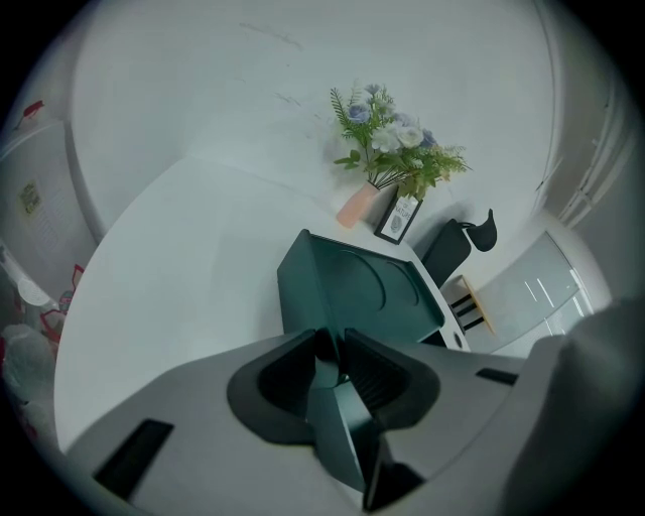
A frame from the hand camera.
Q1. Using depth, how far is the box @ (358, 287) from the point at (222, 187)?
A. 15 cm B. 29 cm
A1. B

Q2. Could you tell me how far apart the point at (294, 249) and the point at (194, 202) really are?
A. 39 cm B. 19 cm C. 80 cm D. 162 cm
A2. B

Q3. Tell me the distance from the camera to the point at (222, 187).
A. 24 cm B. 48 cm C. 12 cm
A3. A

